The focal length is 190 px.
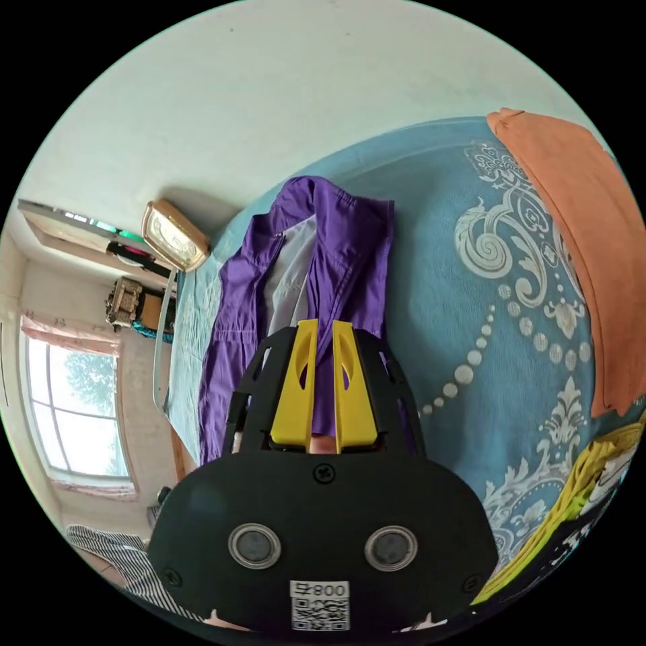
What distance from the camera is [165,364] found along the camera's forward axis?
1.90 metres

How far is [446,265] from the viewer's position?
0.515 feet

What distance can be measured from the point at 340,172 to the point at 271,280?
223 millimetres

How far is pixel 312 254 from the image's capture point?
0.24 metres

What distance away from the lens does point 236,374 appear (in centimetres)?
32.7

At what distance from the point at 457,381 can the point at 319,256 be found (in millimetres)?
194

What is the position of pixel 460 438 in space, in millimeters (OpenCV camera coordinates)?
(119, 97, 123)

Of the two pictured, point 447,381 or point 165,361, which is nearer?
point 447,381

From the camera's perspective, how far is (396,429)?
0.06 metres

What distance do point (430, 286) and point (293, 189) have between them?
23.8cm

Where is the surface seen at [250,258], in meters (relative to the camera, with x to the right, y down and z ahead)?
(-0.145, -0.137, 0.336)

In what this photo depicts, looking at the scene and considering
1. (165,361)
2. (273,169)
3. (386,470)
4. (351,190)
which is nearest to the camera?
(386,470)

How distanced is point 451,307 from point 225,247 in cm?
57.2

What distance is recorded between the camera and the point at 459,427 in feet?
0.41

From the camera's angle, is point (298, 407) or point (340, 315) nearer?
point (298, 407)

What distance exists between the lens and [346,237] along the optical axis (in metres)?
0.18

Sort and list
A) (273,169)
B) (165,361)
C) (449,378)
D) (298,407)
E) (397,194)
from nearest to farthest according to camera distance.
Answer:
(298,407)
(449,378)
(397,194)
(273,169)
(165,361)

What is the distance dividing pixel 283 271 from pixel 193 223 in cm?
54.9

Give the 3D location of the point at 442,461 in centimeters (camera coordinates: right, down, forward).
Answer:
(10.7, 12.1, 12.6)

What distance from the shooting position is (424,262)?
0.17 m

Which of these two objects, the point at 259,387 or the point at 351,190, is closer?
the point at 259,387

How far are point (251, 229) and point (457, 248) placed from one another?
35.7 cm

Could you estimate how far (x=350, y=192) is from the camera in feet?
0.78
